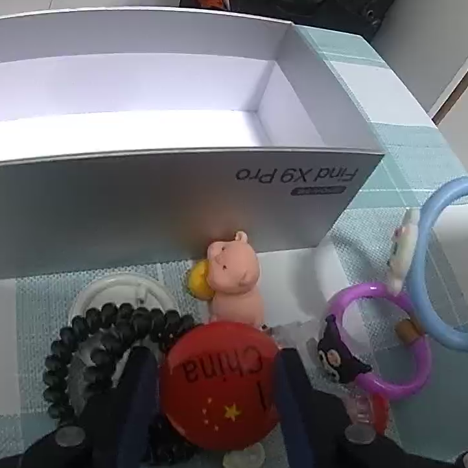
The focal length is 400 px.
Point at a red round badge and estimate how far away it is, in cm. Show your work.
Pixel: (217, 373)
Edges: (218, 450), (219, 321)
Span in the image = sqrt((219 - 218)^2 + (450 - 321)^2) = 129 px
True span ≈ 4.1 cm
Depth = focal length * true span / span in the image = 400 * 4.1 / 129 = 12.7 cm
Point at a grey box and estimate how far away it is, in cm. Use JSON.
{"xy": [62, 139], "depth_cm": 18.2}
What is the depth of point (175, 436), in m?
0.120
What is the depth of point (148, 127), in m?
0.198
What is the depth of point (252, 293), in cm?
14.9
